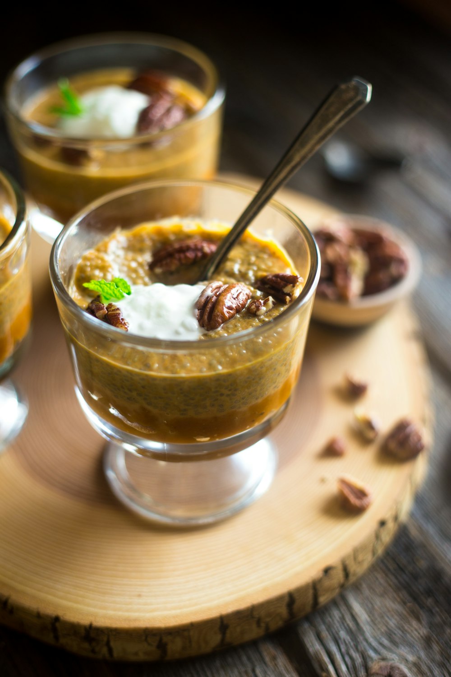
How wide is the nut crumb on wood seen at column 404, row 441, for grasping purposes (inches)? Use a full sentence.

The true width of the nut crumb on wood seen at column 404, row 441 is 0.6 in.

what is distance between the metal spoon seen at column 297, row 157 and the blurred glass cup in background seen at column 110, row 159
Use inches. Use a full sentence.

Measured point to point, the metal spoon seen at column 297, row 157 and the blurred glass cup in background seen at column 110, row 159 are 4.2 in apart.

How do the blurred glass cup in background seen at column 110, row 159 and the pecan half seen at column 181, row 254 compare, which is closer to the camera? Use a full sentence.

Depth-wise, of the blurred glass cup in background seen at column 110, row 159 and the pecan half seen at column 181, row 254, the nearer is the pecan half.

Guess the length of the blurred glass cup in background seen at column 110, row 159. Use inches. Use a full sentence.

Judging from the image, the blurred glass cup in background seen at column 110, row 159 is about 3.5 in long.

